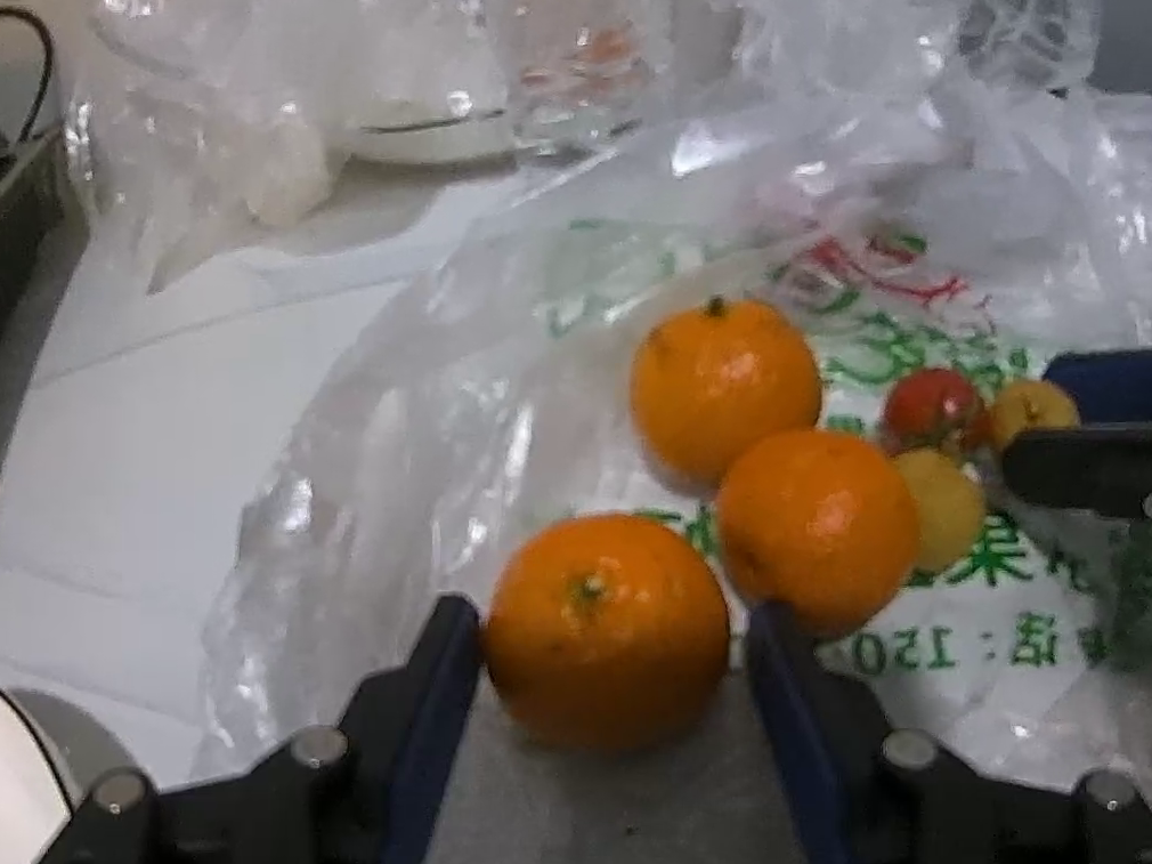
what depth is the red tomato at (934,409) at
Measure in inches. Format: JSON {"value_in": 5.8}
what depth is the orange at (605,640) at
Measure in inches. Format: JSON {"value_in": 4.1}
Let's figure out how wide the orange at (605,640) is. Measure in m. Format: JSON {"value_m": 0.041}
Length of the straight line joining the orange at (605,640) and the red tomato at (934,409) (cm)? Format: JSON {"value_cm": 9.4}
